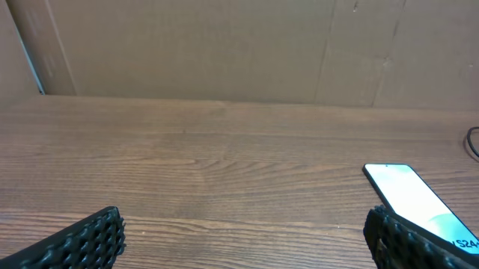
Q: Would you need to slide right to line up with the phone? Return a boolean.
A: true
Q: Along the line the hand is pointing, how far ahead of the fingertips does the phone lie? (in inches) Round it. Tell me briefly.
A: 7 inches.
